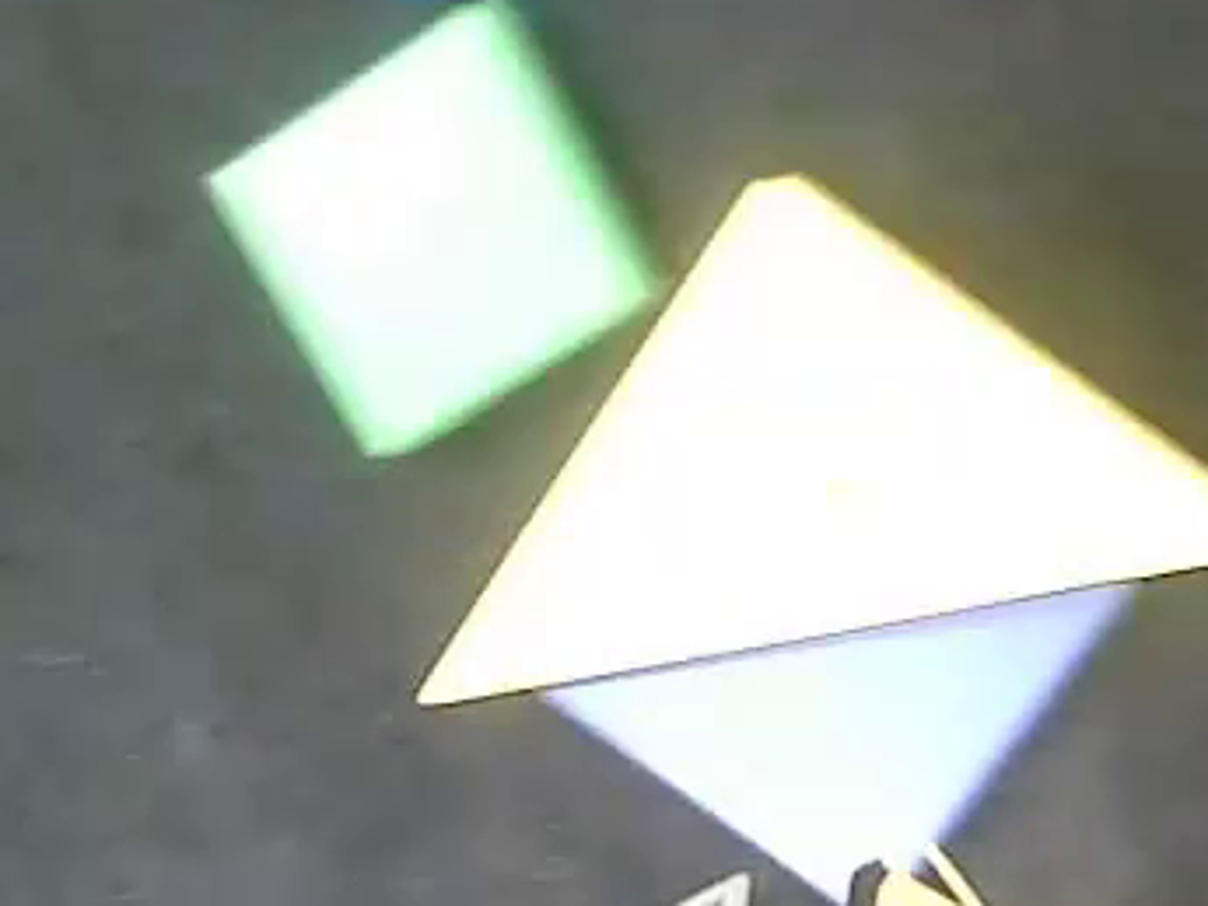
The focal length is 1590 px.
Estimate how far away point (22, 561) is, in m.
0.197
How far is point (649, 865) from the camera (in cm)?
19.6
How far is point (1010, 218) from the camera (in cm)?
17.5
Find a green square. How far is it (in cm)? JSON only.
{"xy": [432, 222], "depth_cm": 17.3}
